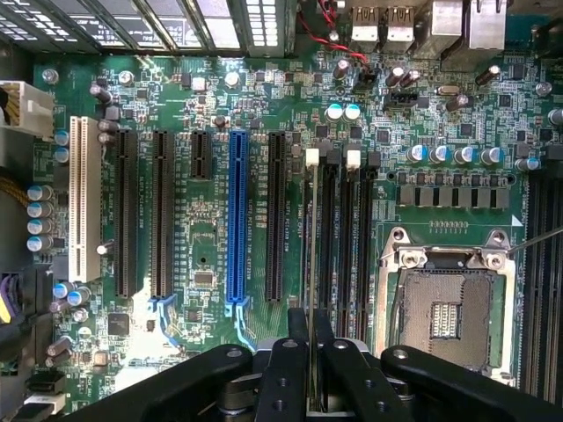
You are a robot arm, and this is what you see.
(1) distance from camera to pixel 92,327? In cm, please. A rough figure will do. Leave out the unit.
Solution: 19
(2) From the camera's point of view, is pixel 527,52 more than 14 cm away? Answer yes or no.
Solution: Yes.
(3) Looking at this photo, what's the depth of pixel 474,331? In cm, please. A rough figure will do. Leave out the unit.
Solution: 19
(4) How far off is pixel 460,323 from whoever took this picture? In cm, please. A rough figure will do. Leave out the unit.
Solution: 19
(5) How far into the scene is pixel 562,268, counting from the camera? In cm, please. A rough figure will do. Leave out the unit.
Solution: 19
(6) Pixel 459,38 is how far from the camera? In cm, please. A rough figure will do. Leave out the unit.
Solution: 17
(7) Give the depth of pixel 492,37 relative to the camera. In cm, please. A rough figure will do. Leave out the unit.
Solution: 16
